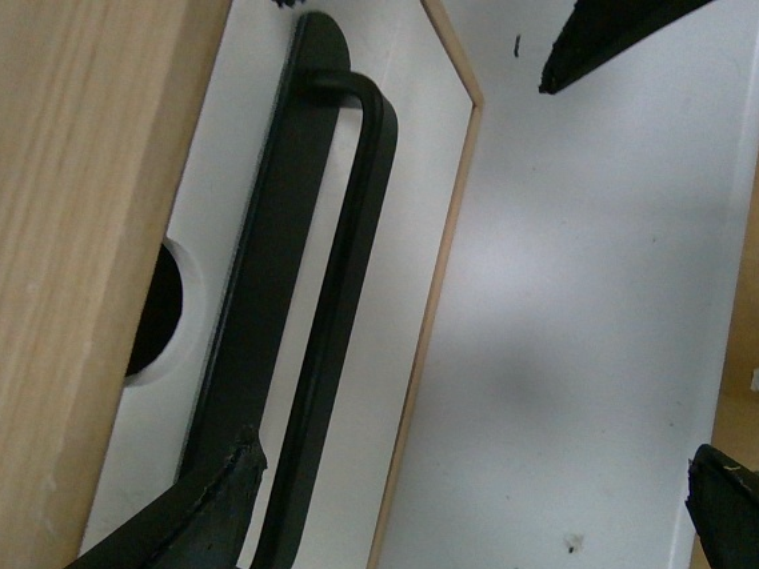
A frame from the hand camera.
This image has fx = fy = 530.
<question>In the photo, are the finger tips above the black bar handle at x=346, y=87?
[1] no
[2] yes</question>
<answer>1</answer>
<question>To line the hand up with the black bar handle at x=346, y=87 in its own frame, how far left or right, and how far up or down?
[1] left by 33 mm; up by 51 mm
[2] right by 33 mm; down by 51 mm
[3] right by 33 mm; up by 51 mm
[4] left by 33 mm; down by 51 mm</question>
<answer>1</answer>
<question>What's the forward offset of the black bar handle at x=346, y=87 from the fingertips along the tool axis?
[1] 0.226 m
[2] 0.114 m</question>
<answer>2</answer>
